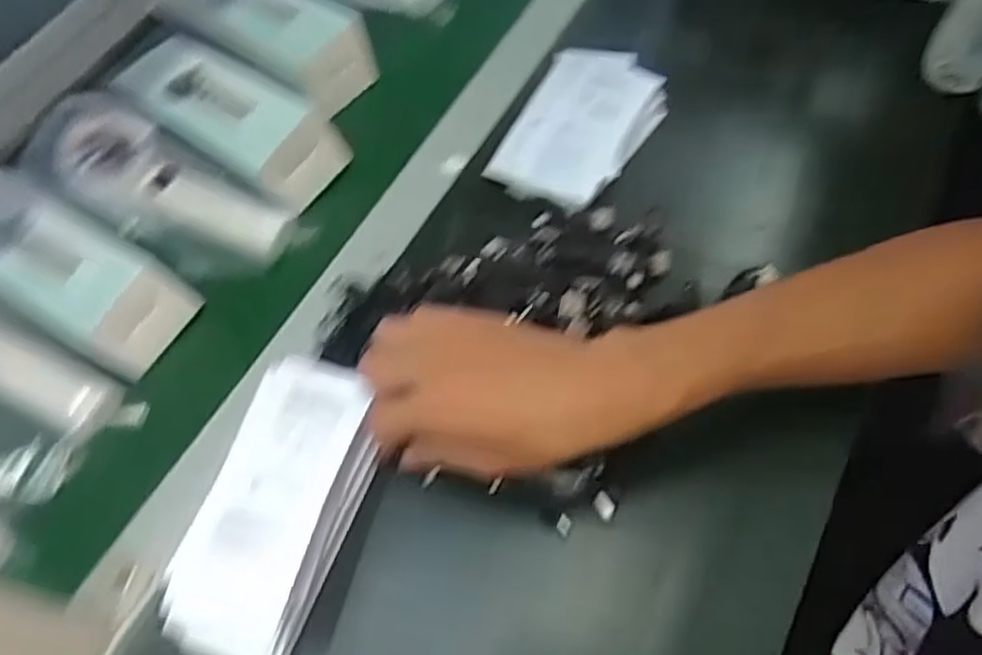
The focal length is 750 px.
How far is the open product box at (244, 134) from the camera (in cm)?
52.6
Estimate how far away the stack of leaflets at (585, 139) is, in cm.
52.4
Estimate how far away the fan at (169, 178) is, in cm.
51.0
